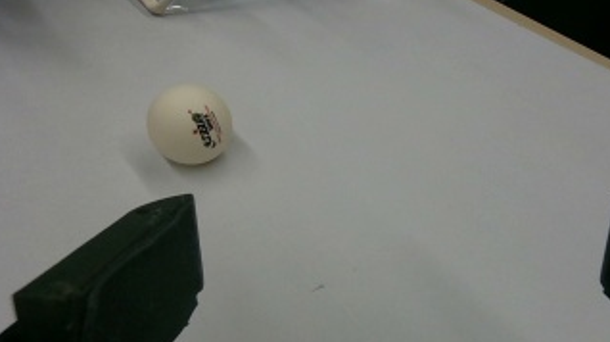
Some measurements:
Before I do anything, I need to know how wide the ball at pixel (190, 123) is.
roughly 39 mm

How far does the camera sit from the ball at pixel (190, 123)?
roughly 190 mm

